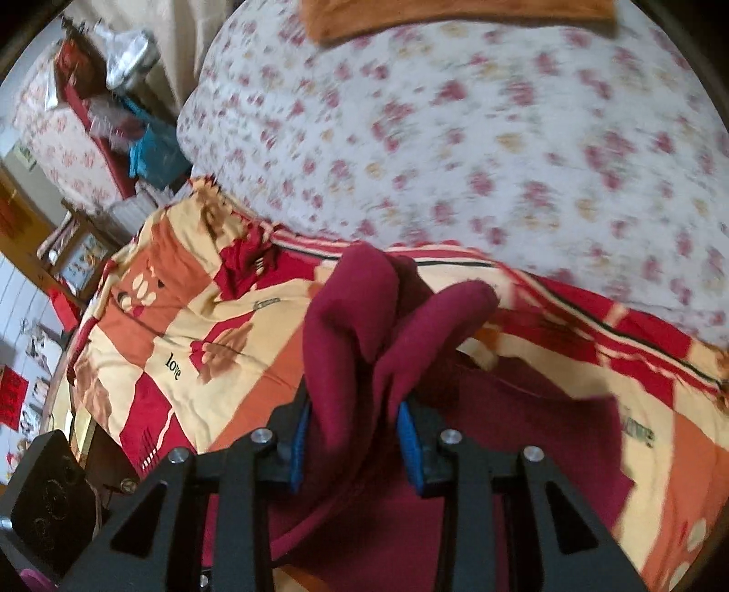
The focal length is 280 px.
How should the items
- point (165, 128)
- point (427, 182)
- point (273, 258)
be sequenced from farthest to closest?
point (165, 128)
point (273, 258)
point (427, 182)

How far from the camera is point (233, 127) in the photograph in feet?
1.442

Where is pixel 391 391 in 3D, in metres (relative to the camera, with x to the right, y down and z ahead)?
(0.014, 0.030, 0.100)

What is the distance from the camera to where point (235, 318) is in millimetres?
419

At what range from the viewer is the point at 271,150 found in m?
0.412

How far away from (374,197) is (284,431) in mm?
317

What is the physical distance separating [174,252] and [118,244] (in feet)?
3.569

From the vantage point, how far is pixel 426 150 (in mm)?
267

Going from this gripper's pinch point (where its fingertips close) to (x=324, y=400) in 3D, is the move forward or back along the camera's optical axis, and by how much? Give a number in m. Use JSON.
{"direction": "back", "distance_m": 0.038}

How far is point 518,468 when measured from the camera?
62mm

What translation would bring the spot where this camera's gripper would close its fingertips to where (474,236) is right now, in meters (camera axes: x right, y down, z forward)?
(0.134, -0.120, 0.152)

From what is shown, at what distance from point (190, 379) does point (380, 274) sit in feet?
1.293

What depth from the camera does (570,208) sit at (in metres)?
0.200

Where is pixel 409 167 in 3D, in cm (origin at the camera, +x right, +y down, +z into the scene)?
(6.7, -16.7, 28.8)

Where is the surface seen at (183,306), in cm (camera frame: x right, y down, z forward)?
(-30.1, -0.9, 43.3)

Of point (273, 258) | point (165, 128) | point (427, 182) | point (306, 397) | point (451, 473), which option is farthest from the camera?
point (165, 128)

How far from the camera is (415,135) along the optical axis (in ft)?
0.867

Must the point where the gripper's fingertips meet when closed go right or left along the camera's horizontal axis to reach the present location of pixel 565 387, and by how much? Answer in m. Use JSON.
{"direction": "right", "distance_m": 0.205}

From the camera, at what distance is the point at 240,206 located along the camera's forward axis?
504 mm

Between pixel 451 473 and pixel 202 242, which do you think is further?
pixel 202 242

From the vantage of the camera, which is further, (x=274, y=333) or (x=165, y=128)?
(x=165, y=128)

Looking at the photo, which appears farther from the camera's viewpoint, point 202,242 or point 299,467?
point 202,242

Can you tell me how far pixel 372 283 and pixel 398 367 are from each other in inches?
1.25

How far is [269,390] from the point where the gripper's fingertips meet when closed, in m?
0.207

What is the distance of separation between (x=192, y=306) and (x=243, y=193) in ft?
0.790

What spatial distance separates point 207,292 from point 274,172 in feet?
0.788

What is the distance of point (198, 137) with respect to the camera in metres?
0.515
